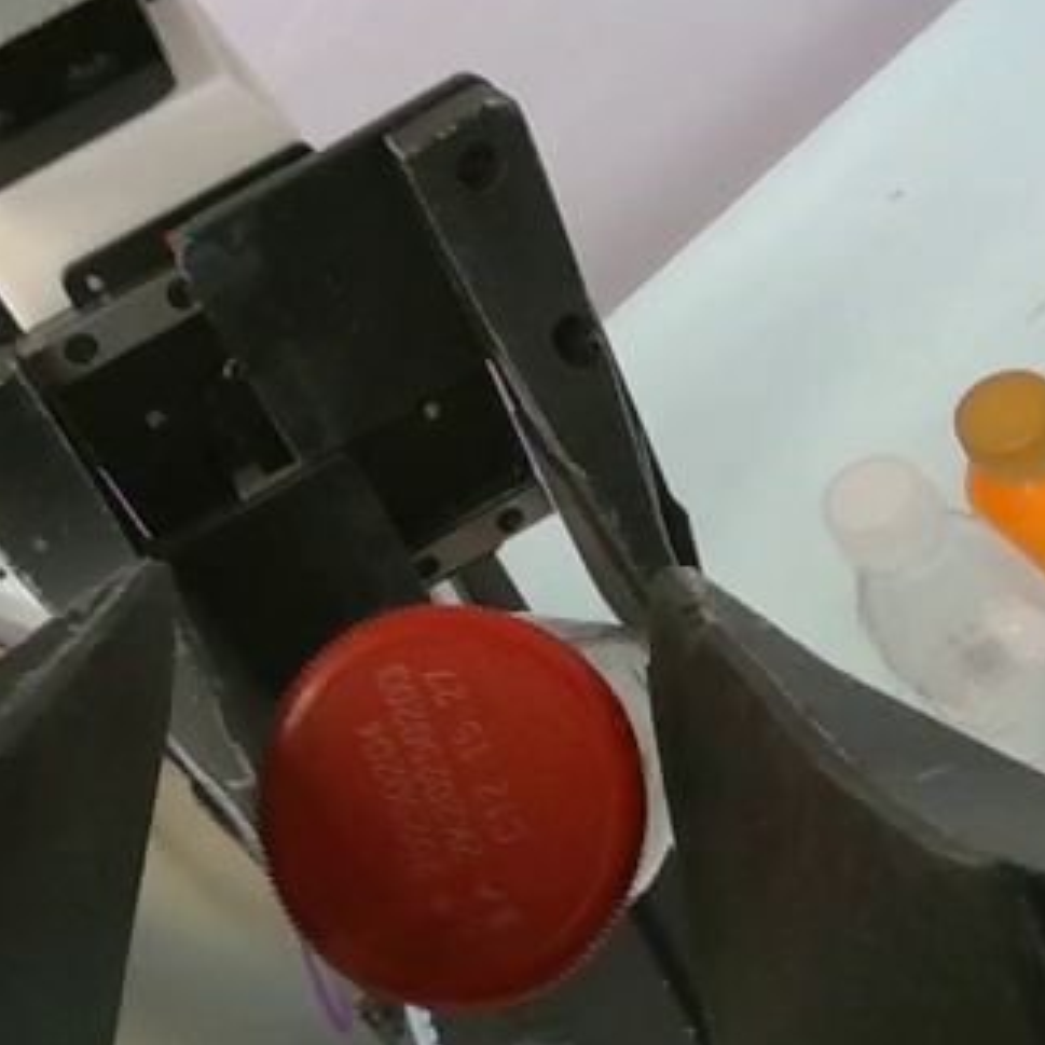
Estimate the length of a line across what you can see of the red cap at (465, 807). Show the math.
True span: about 4.0 cm
Endpoints: (465, 606), (465, 1011)
Span in the image = 1011 - 606 = 405 px
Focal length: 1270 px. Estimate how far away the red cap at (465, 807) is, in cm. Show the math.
Distance = focal length * true span / span in the image = 1270 * 4.0 / 405 = 12.5 cm
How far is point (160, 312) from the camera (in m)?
0.225
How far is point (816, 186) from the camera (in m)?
0.797
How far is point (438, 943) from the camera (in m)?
0.124
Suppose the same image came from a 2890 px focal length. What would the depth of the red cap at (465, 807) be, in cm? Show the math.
Distance = focal length * true span / span in the image = 2890 * 4.0 / 405 = 28.5 cm
